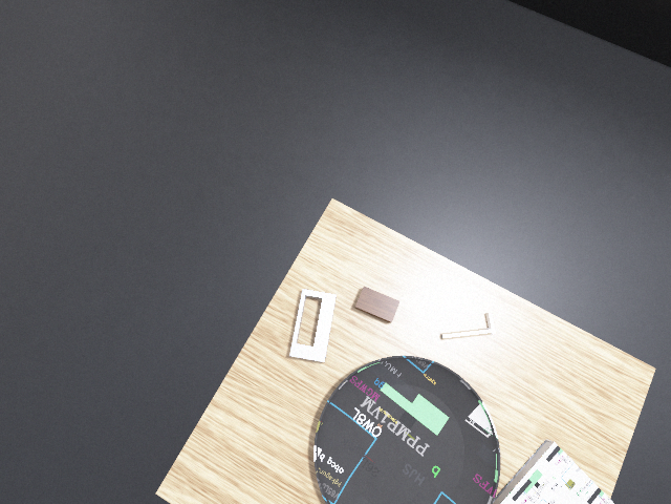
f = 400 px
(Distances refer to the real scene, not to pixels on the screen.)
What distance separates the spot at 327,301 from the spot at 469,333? 195 millimetres.
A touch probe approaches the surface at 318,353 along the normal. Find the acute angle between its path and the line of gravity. 0 degrees.
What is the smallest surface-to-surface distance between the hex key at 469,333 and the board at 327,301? 148 millimetres.
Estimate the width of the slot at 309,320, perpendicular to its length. 23 millimetres.
